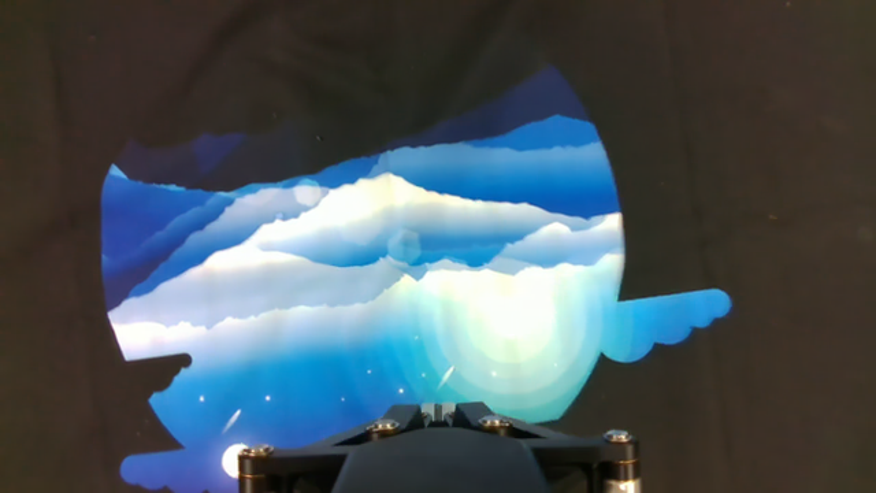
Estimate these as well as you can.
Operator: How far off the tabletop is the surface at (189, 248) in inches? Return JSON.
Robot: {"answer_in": 0.0}
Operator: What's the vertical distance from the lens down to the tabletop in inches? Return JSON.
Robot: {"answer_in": 17.1}
